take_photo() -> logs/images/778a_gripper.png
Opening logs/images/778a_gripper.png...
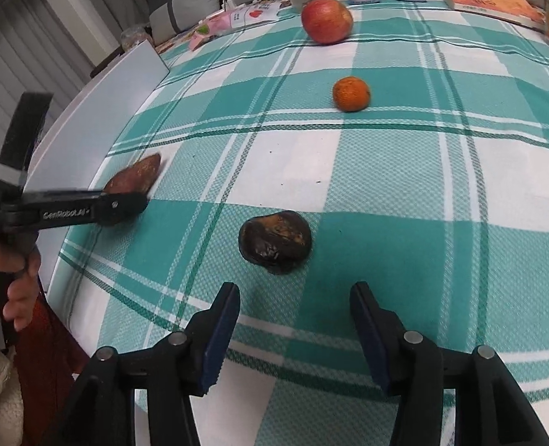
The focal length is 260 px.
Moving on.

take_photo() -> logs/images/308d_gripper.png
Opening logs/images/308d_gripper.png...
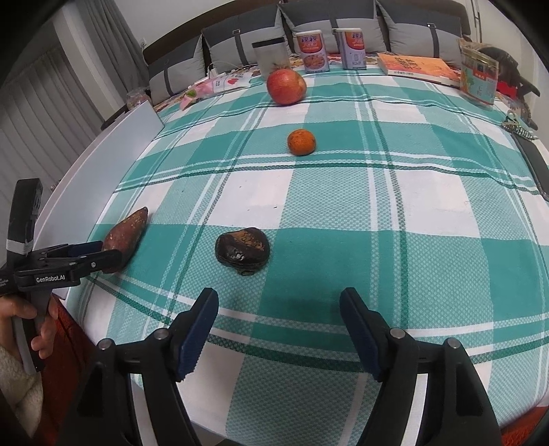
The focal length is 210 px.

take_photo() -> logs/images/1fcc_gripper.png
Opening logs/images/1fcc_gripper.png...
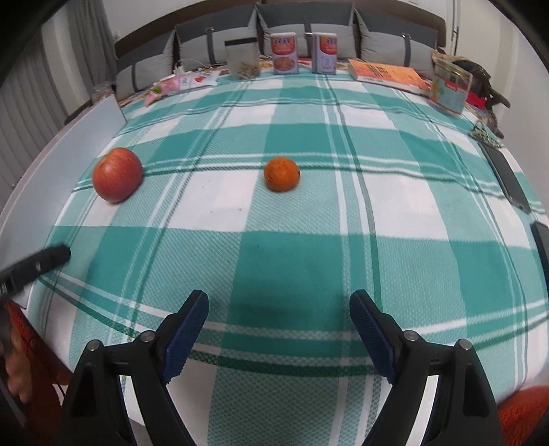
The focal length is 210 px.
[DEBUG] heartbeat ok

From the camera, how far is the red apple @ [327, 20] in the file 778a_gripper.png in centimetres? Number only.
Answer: 23.5
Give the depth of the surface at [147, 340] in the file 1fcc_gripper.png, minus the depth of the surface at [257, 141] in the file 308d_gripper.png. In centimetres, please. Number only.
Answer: -19.3
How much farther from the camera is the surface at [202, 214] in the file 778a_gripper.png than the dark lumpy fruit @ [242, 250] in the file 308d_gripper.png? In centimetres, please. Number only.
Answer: 5.1
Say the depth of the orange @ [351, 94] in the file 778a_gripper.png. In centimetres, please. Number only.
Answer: 17.9
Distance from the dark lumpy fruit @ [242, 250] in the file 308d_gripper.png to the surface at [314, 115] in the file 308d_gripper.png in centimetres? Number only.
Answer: 23.3
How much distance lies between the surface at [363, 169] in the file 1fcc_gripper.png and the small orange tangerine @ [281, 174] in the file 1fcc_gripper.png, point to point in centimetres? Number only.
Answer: 8.9
